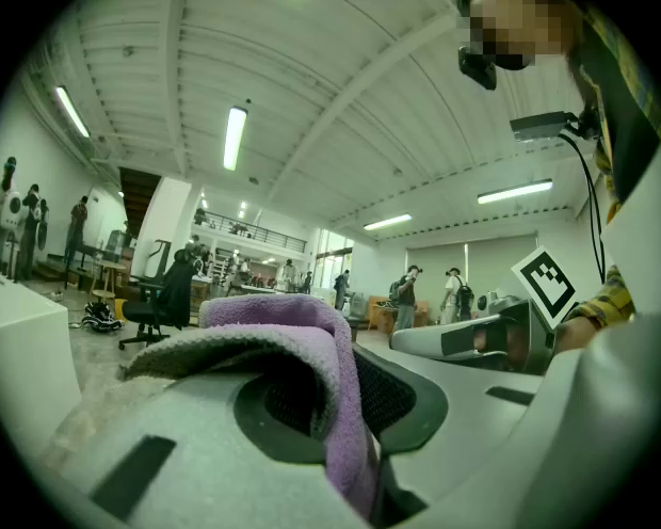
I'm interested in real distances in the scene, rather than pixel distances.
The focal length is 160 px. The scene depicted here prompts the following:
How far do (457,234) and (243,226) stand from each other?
6.139 m

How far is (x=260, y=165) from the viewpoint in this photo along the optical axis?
2.525 metres

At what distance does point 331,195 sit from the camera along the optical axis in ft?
10.885

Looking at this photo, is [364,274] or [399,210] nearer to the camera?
[399,210]

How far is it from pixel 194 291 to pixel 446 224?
5799 mm

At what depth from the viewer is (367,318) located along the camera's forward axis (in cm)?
494.0

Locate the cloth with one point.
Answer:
(305,334)

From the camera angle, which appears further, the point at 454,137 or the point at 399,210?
the point at 399,210

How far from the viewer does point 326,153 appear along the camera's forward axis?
214.0cm

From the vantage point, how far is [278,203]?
3.703 metres

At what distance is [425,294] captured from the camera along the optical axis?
406.3cm

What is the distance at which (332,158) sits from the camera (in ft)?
7.347

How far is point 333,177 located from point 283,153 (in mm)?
970

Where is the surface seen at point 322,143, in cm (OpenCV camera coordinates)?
(-11.5, -172.2, 197.0)

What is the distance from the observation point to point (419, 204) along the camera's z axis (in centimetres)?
301.1

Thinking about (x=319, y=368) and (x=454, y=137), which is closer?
(x=319, y=368)

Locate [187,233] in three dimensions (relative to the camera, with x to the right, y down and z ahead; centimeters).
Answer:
(-284.8, -62.2, 255.4)

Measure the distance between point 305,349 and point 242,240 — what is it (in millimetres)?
5435
